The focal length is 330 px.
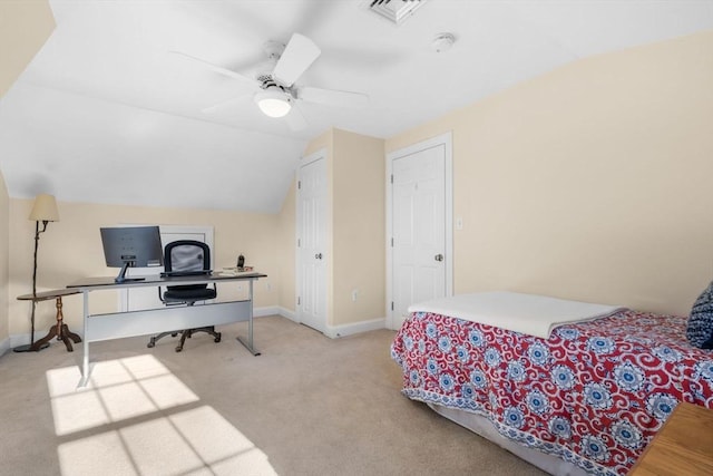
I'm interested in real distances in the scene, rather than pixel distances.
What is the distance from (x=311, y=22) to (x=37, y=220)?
10.8 ft

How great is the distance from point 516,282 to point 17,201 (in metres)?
4.93

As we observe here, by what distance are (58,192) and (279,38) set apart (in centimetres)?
317

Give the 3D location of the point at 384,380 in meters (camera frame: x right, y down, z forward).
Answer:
(0.22, 1.10, 2.52)

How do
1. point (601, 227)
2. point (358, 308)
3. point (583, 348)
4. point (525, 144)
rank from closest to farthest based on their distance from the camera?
point (583, 348)
point (601, 227)
point (525, 144)
point (358, 308)

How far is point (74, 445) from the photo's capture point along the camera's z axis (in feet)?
5.65

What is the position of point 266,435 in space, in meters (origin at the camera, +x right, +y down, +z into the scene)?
(-0.50, 1.10, 1.83)

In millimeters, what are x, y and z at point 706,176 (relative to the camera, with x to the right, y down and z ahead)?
(1970, -345, 1844)

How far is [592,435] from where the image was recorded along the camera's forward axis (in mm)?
1348

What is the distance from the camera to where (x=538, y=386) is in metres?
1.52

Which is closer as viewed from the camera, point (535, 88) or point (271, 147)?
point (535, 88)

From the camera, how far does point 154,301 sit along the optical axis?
4.04 m

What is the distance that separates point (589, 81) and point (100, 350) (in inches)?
188

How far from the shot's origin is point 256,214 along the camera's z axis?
4.79 metres

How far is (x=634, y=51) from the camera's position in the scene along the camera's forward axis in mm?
2104

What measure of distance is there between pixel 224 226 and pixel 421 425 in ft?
11.9

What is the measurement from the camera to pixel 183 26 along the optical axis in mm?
1964

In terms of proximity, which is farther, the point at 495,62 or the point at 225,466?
the point at 495,62

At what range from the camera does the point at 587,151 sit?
2.31 meters

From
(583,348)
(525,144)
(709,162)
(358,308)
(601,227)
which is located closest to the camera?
(583,348)

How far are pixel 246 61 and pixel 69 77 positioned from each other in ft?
4.90

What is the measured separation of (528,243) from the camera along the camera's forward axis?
2.64m

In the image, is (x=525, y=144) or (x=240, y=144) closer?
(x=525, y=144)
